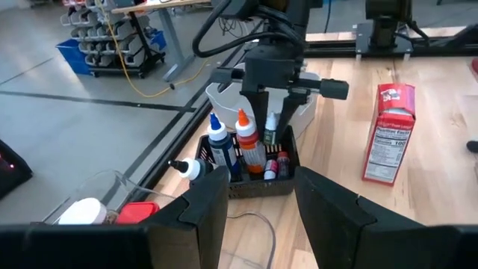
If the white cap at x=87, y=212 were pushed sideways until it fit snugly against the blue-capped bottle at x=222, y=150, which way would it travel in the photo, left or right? right
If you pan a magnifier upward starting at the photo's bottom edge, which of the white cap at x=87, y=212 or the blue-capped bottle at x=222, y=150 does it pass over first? the white cap
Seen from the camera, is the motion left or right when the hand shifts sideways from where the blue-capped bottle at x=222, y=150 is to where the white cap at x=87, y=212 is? left
